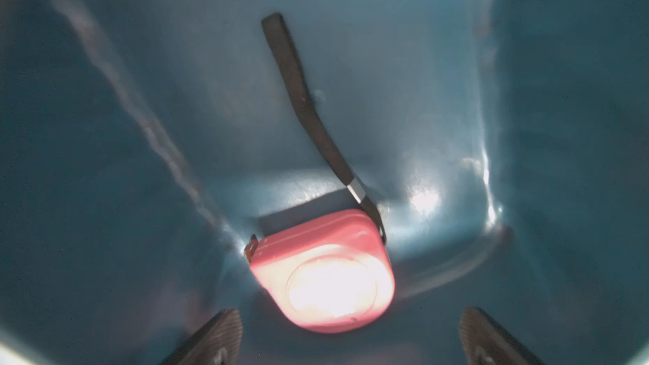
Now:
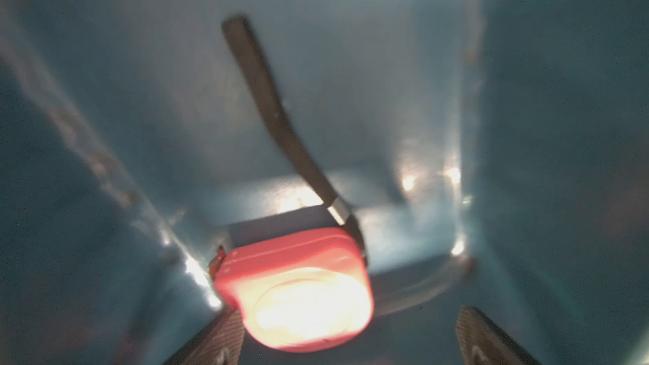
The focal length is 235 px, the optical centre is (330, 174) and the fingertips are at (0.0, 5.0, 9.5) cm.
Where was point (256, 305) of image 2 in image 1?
[287, 284]
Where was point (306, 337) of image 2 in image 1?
[335, 315]
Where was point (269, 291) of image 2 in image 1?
[297, 269]
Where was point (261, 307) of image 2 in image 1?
[291, 285]
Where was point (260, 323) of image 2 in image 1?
[292, 301]
